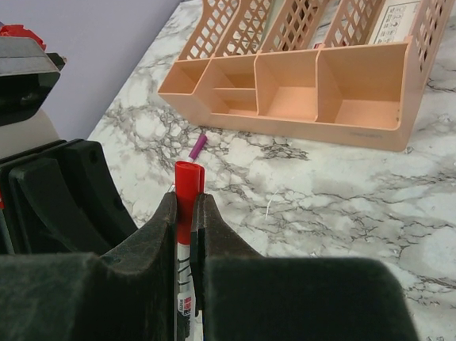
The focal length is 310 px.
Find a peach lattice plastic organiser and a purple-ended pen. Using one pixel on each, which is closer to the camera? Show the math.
Peach lattice plastic organiser: pixel (349, 91), depth ≈ 36.2 cm
Purple-ended pen: pixel (199, 145), depth ≈ 48.7 cm
Compare the depths: 36.2 < 48.7
Closer: peach lattice plastic organiser
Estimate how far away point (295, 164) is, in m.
0.380
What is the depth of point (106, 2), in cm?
72.8
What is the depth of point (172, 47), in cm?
72.0
